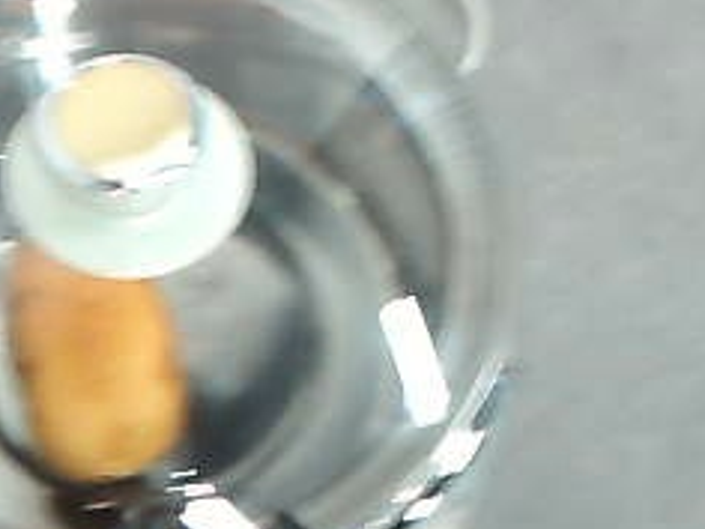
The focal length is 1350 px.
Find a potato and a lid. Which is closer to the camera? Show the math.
Potato: at (97, 369), depth ≈ 44.0 cm
Lid: at (129, 210), depth ≈ 37.2 cm
Depths: 37.2 < 44.0
Closer: lid
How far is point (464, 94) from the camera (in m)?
0.45
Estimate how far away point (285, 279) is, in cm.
54.1
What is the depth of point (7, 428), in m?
0.49
